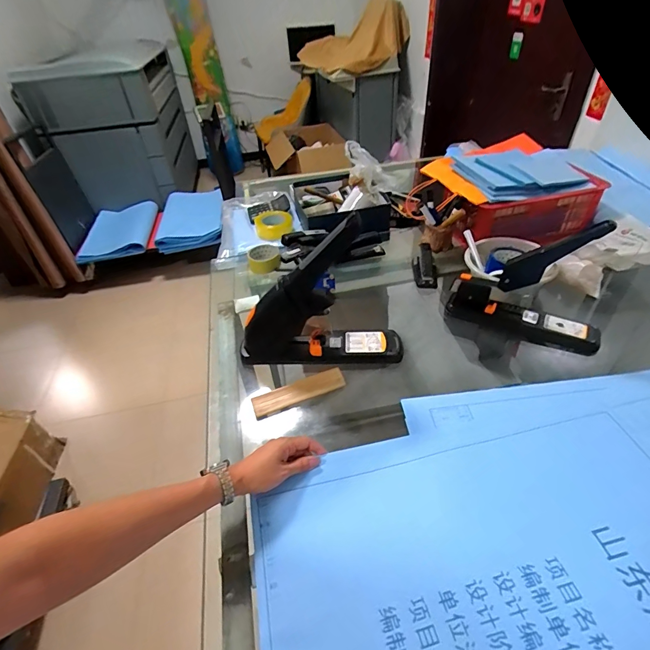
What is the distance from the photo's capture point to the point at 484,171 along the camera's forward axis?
1039mm

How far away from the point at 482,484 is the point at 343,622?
0.263m

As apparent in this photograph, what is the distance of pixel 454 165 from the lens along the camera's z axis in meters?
1.060

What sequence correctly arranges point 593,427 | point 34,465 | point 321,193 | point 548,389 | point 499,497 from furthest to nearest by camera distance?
point 34,465 → point 321,193 → point 548,389 → point 593,427 → point 499,497

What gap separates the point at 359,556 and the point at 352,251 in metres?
0.733

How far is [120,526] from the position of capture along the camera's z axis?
1.344 ft

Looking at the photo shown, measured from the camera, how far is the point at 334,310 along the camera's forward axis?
1.523m

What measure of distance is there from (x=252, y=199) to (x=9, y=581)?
1.314 metres

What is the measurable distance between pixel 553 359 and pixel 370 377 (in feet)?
2.692

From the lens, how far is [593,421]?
628 mm

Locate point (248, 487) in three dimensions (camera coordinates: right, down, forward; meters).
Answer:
(-0.106, 0.224, 0.535)

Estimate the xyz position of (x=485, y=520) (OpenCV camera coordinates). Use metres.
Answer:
(0.218, 0.266, 0.527)

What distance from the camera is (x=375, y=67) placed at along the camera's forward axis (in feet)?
8.085

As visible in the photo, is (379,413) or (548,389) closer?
(548,389)

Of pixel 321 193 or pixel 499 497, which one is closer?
pixel 499 497

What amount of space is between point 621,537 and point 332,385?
46.2 cm

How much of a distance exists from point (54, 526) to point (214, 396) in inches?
15.24

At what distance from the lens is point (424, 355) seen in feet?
6.156

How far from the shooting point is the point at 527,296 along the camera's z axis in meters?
0.785

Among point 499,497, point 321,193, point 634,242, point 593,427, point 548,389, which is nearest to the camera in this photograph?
point 499,497

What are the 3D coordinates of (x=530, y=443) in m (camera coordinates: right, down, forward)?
(0.325, 0.187, 0.612)

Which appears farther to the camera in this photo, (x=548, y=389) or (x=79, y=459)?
(x=79, y=459)

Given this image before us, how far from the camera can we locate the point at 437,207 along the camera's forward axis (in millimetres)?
1036
